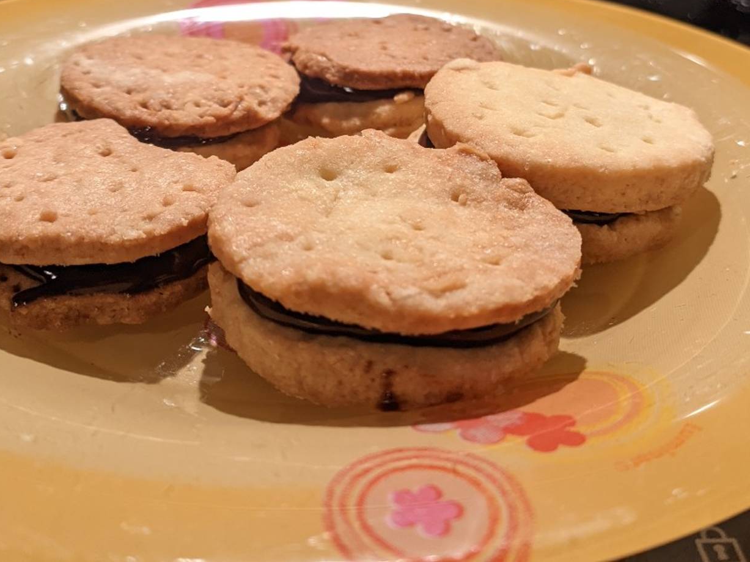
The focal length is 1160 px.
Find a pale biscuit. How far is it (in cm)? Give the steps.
Position in the image: (392, 236)
Edges: (211, 213), (577, 258)
Span in the image = sqrt((577 - 211)^2 + (258 - 213)^2) = 369 px
Actual span: about 5.4 cm
Depth = focal length * actual span / span in the image = 1160 * 5.4 / 369 = 17.0 cm
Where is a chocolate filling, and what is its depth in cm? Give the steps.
Position in the image: (383, 337)
Edges: (249, 307), (546, 314)
Span in the image = sqrt((546 - 249)^2 + (314 - 307)^2) = 297 px
Actual span: about 4.2 cm
Depth = focal length * actual span / span in the image = 1160 * 4.2 / 297 = 16.4 cm
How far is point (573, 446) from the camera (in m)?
0.152
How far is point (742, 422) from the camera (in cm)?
15.5
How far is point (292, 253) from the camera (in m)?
0.164
